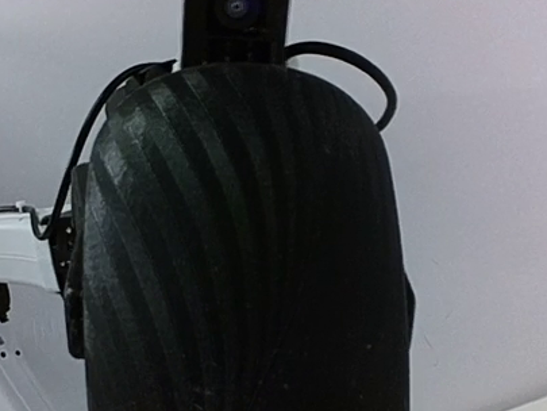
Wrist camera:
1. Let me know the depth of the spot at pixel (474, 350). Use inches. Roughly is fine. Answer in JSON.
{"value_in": 24}
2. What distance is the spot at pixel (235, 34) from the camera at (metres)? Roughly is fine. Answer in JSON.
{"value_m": 0.15}
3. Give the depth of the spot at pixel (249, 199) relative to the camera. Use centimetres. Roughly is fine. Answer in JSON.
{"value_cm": 7}
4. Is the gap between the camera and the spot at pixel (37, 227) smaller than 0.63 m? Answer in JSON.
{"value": true}
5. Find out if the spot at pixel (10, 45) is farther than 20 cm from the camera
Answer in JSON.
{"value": true}
